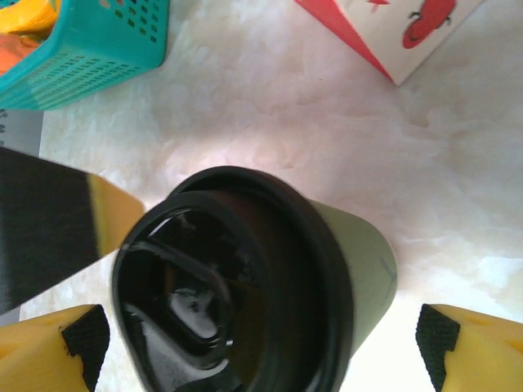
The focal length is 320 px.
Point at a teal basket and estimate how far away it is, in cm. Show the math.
Position in the image: (104, 42)
Endpoints: (29, 55), (164, 55)
Span in the image = 164 - 29 = 135 px
Physical span ≈ 11.2 cm
Distance = focal length · physical span / span in the image = 320 · 11.2 / 135 = 26.5 cm
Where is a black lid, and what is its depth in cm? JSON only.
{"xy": [233, 296], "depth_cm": 9.2}
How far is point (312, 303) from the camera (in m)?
0.086
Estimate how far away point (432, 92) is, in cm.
17.1
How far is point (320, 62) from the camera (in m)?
0.214
